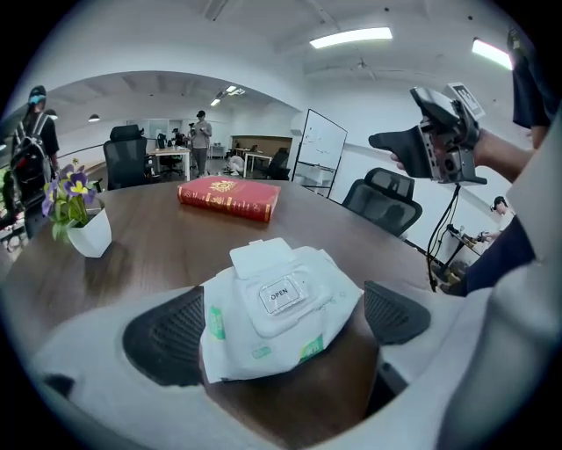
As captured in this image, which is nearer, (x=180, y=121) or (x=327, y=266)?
(x=327, y=266)

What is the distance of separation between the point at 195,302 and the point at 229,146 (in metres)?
7.11

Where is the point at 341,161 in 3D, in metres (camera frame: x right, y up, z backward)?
(1.293, 1.453, -2.845)

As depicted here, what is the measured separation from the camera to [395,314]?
2.50 inches

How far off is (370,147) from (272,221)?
118.60 inches

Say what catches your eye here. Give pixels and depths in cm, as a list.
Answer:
- pack (276, 315): 11.5 cm

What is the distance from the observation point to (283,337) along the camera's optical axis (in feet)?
0.32

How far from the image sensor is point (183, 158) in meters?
2.89

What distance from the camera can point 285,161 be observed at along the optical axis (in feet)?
11.29

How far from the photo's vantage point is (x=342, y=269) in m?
0.24

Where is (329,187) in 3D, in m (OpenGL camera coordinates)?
(1.060, 0.860, -3.099)

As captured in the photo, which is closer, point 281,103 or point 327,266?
point 327,266

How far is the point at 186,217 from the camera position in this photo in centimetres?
27.9

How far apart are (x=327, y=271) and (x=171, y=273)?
0.23m

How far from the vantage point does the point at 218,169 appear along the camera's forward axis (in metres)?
4.16

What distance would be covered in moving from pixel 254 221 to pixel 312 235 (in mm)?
149

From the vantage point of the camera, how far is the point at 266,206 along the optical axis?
1.029ft
